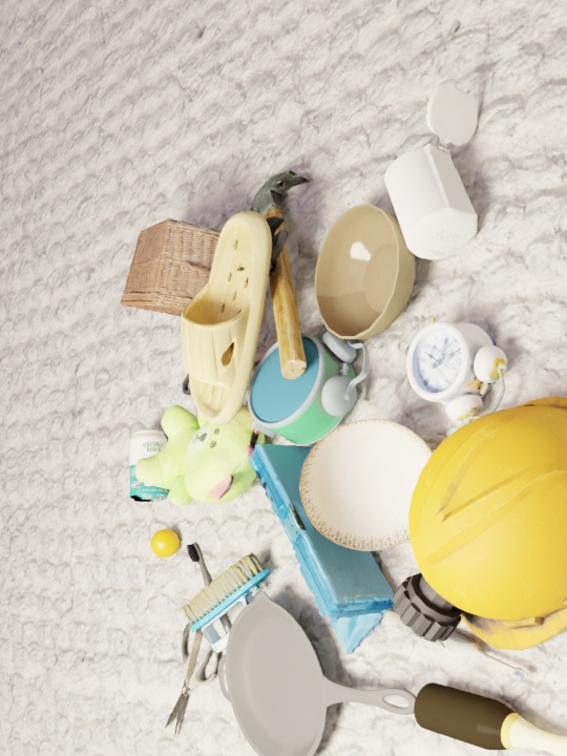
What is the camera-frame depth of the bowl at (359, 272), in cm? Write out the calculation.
Opposite edges: (364, 205), (364, 340)
Real size parallel to the image plane: about 15.3 cm
Size in pixels = 340 - 205 = 135 px
Focal length: about 960 px
Distance = focal length * real size / size in pixels = 960 * 15.3 / 135 = 108.8 cm
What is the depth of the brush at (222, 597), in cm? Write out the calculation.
Opposite edges: (250, 554), (199, 636)
Real size parallel to the image plane: about 12.2 cm
Size in pixels = sqrt((250 - 199)^2 + (636 - 554)^2) = 97 px
Distance = focal length * real size / size in pixels = 960 * 12.2 / 97 = 120.7 cm
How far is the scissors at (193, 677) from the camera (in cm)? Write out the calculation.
Opposite edges: (197, 630), (178, 734)
Real size parallel to the image plane: about 14.4 cm
Size in pixels = sqrt((197 - 178)^2 + (734 - 630)^2) = 106 px
Distance = focal length * real size / size in pixels = 960 * 14.4 / 106 = 130.4 cm
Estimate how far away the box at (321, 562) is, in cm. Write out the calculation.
Opposite edges: (262, 442), (361, 641)
Real size parallel to the image plane: about 25.4 cm
Size in pixels = sqrt((361 - 262)^2 + (641 - 442)^2) = 222 px
Distance = focal length * real size / size in pixels = 960 * 25.4 / 222 = 109.8 cm
